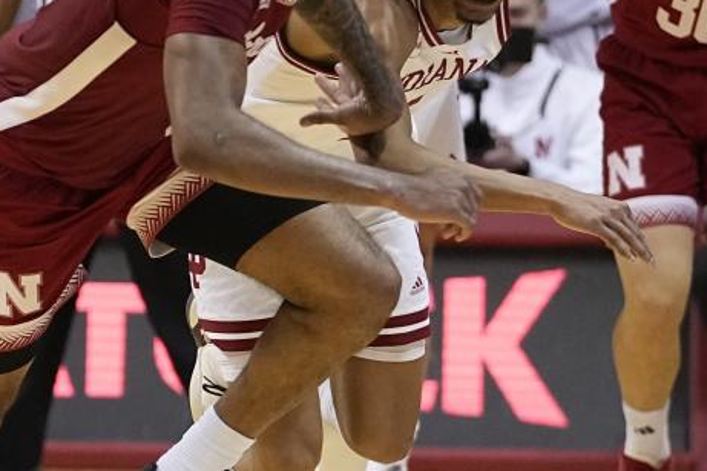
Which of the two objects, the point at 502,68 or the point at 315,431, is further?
the point at 502,68

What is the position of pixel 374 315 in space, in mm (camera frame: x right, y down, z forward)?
(43, 160, 9119)

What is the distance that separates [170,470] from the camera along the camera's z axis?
9.29 metres

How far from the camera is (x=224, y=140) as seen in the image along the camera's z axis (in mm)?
7859

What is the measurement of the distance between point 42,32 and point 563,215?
3.81 feet

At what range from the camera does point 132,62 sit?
8.61 meters

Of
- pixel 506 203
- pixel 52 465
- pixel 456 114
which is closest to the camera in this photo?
pixel 506 203

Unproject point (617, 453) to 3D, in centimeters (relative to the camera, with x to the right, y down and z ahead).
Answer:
(93, 77, 1597)

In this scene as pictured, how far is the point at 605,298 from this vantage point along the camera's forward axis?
1593cm

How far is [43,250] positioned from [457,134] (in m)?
2.89

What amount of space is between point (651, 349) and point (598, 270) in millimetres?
4058

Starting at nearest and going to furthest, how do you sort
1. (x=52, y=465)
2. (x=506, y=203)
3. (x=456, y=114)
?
(x=506, y=203)
(x=456, y=114)
(x=52, y=465)

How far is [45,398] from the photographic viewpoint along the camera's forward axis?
1478cm

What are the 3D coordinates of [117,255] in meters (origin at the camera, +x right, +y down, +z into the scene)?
(-0.82, 0.07, 15.79)

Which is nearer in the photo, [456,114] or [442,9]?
[442,9]

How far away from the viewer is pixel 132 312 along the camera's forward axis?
51.8 ft

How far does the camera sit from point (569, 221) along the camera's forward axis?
8.33 metres

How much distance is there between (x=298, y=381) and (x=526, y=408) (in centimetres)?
683

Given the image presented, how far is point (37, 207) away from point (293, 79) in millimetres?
1273

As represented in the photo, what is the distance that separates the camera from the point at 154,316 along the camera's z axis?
14.0m

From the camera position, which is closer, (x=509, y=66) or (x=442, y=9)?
(x=442, y=9)

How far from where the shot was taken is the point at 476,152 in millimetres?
16107

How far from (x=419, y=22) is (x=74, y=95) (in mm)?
1156
